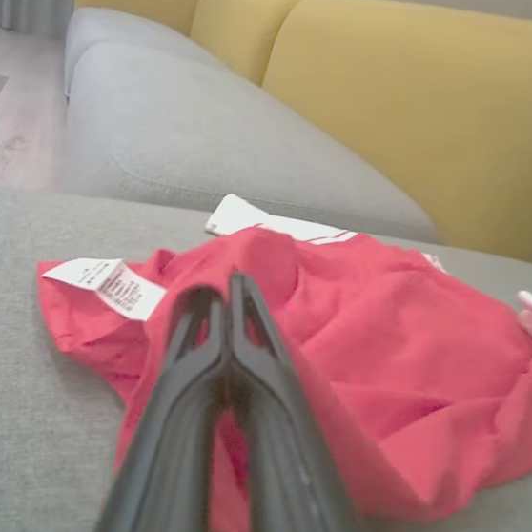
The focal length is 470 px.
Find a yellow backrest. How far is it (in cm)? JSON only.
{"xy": [517, 117], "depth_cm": 70.7}
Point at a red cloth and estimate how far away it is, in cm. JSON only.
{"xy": [449, 413], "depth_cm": 21.1}
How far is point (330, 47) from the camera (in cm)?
123.8
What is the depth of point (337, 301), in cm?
29.0
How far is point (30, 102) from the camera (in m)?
1.833
